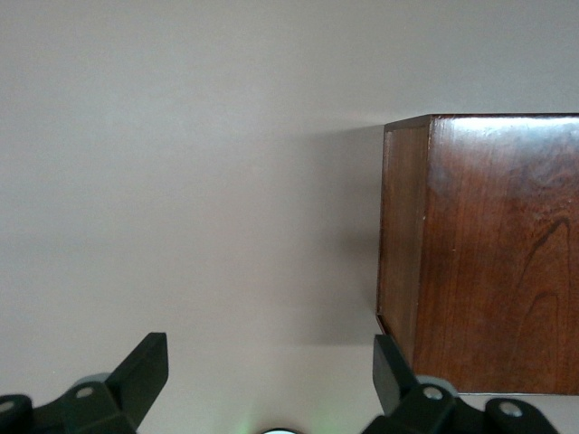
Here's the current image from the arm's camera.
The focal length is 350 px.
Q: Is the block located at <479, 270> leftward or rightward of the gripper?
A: Right, judging by the image.
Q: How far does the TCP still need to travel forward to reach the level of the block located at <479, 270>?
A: That'd be 24.7 centimeters.
